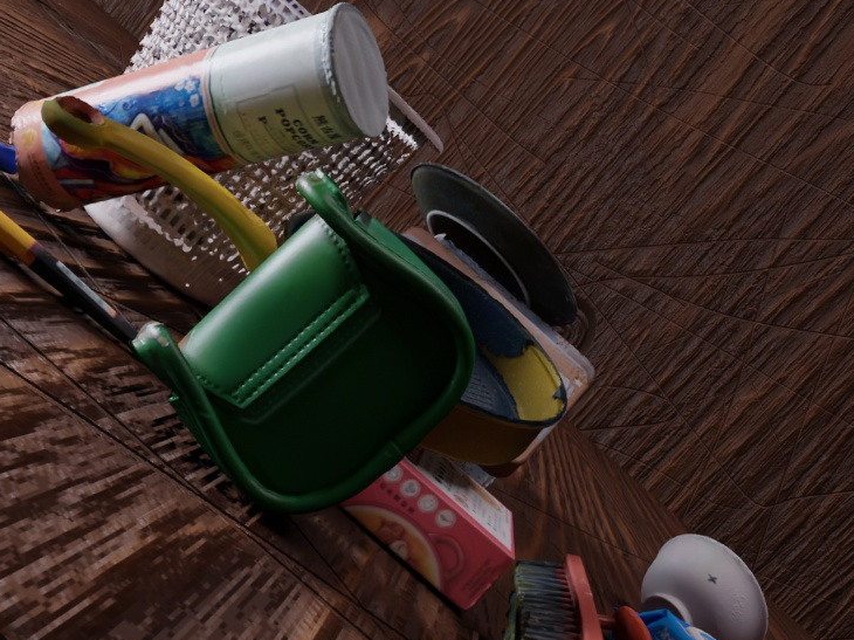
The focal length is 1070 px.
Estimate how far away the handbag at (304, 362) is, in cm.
48.5
